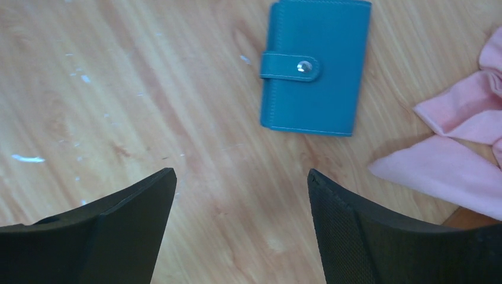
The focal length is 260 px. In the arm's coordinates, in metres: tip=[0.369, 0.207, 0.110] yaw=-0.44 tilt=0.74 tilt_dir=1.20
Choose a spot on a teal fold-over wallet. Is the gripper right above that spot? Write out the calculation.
Teal fold-over wallet: pixel (312, 57)
Where the gripper would land: (248, 150)
Offset right in the image ≈ 0.051 m
Offset up in the image ≈ 0.077 m
Image right, in the arm's axes = (cos(yaw), sin(yaw)) = (cos(-0.44), sin(-0.44)) = (0.905, -0.426)
Image up, in the arm's axes = (-sin(yaw), cos(yaw)) = (0.426, 0.905)
Move = offset right × image right + offset up × image up = 0.051 × (0.905, -0.426) + 0.077 × (0.426, 0.905) = (0.079, 0.048) m
New position = tip + move = (0.369, 0.207) + (0.079, 0.048) = (0.448, 0.255) m
Length of the move = √(0.079² + 0.048²) = 0.092 m
Lined up (within 0.02 m)? 0.092 ≥ 0.02, so no
